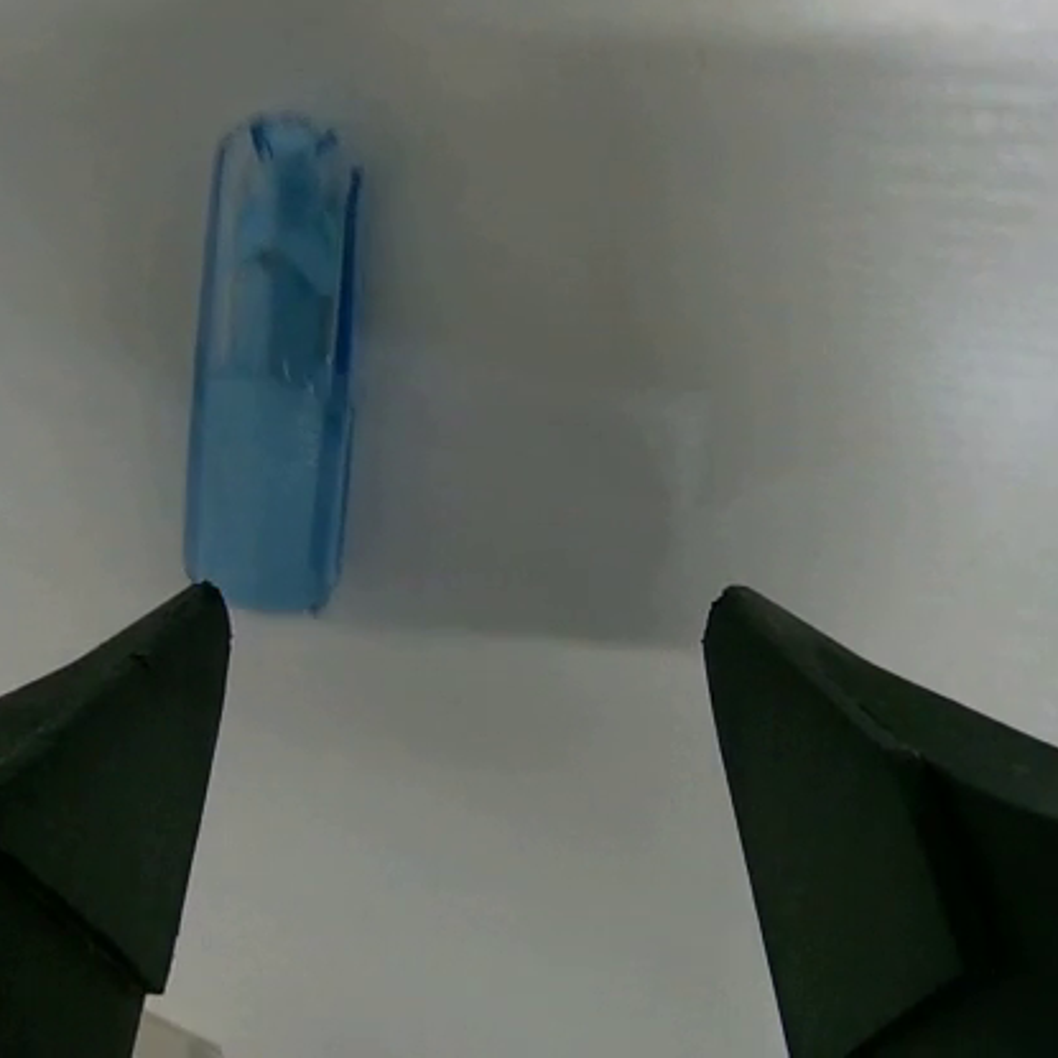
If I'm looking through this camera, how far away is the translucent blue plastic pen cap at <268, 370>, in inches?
It's about 5.8in away.
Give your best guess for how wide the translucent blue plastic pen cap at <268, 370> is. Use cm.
Close to 2.3cm.
